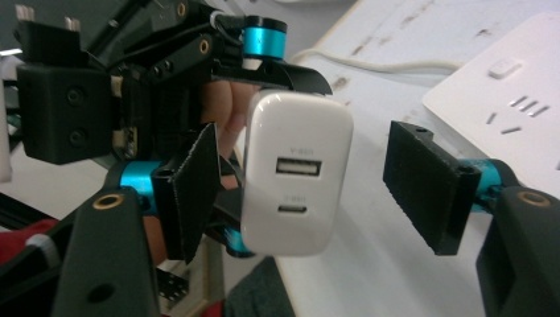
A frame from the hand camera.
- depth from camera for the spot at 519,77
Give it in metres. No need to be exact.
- Somewhere near 0.16 metres.
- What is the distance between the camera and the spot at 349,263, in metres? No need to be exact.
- 0.19 metres, roughly.
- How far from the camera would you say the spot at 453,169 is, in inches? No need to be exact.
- 3 inches or so.
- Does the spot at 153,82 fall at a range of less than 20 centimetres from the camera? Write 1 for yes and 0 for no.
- 1
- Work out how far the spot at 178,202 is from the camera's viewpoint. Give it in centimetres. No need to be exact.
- 7 centimetres, roughly.
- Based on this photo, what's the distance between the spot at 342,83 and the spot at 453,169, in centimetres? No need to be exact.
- Around 30 centimetres, point to point.
